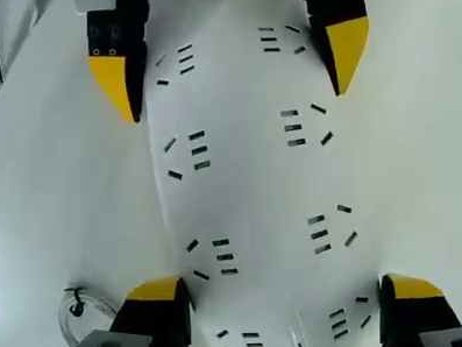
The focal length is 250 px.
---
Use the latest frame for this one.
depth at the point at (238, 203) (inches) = 4.1
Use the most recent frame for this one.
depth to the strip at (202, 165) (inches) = 4.3
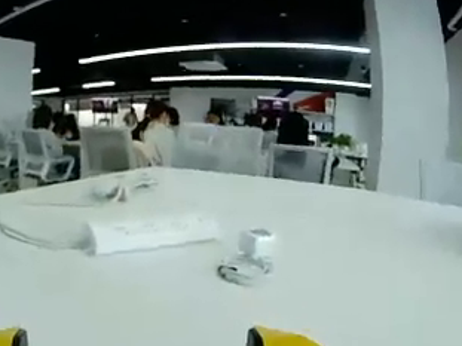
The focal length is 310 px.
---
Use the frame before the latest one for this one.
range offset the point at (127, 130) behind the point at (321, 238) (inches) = 1.7
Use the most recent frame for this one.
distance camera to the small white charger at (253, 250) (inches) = 16.4
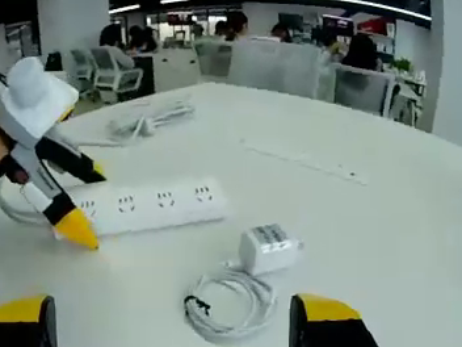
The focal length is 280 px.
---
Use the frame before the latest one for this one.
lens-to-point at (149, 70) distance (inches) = 205.7
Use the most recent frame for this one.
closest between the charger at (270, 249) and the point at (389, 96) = charger at (270, 249)
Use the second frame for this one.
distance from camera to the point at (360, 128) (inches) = 205.8
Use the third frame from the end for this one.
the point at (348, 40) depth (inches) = 3.5
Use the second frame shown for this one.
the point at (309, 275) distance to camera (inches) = 15.1
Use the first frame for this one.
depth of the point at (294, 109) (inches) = 4.2
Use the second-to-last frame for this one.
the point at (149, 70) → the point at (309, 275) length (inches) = 213.6
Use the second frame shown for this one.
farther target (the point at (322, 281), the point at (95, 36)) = point at (95, 36)
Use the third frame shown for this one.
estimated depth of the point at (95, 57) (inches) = 115.7
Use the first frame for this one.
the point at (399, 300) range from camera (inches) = 2.5
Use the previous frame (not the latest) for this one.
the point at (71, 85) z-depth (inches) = 198.0
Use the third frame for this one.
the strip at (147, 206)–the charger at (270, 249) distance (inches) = 5.5
